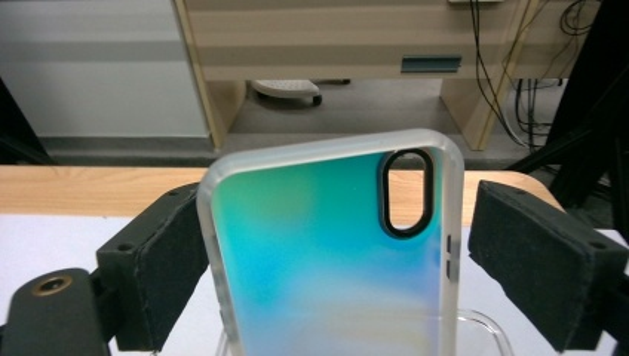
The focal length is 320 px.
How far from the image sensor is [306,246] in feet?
0.27

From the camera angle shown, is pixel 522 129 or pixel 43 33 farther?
pixel 522 129

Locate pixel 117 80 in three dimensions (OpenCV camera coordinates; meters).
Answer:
(-0.798, -0.394, 1.305)

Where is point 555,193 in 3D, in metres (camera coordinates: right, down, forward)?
(0.865, 0.058, 1.143)

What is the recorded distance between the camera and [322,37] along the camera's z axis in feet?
3.85

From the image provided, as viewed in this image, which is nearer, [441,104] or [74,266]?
[74,266]

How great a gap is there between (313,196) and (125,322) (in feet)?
0.15

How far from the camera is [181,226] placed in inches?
2.97

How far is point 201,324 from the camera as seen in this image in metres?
0.20

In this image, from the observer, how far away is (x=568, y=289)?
65 millimetres

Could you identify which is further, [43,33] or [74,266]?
[43,33]

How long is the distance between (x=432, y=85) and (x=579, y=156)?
1082mm

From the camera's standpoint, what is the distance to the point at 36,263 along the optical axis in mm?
235

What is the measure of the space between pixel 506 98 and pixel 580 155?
43.2cm

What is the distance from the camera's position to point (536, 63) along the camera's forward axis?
1.17 meters

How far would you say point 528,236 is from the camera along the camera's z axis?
7.4 cm

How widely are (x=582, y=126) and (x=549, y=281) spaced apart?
47.52 inches
